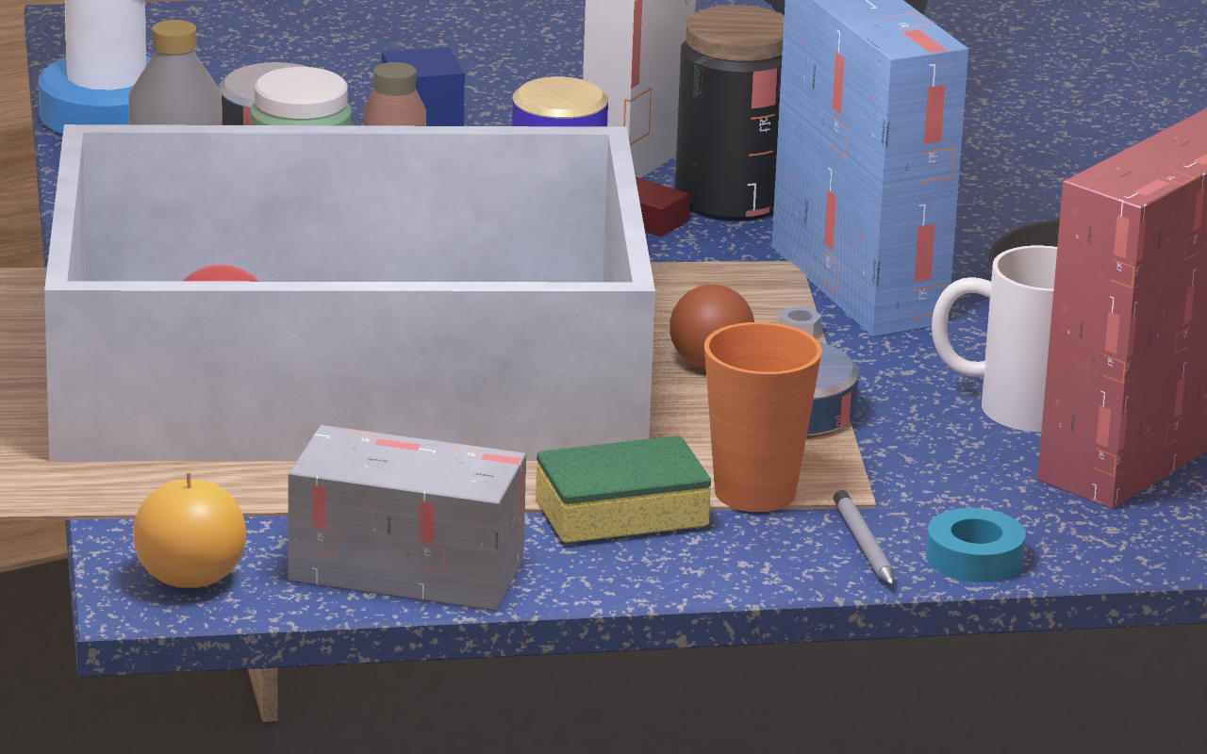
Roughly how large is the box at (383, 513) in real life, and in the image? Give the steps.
Actual size ≈ 14.4 cm
Edges: (289, 501), (523, 533)
Apparent size = sqrt((523 - 289)^2 + (533 - 501)^2) = 236 px
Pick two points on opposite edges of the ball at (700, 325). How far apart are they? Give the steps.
Actual size ≈ 5.5 cm
Edges: (676, 349), (736, 291)
Apparent size = sqrt((736 - 676)^2 + (349 - 291)^2) = 83 px
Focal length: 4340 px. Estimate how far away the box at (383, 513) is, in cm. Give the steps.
Depth = focal length * actual size / apparent size = 4340 * 14.4 / 236 = 264.8 cm
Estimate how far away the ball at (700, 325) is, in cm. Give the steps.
Depth = focal length * actual size / apparent size = 4340 * 5.5 / 83 = 287.6 cm
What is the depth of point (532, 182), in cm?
295.1
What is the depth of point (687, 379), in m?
2.88
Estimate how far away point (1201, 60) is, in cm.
341.7
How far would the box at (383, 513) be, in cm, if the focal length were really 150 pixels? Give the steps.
Depth = focal length * actual size / apparent size = 150 * 14.4 / 236 = 9.2 cm
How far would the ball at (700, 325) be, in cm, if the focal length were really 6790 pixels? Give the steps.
Depth = focal length * actual size / apparent size = 6790 * 5.5 / 83 = 449.9 cm
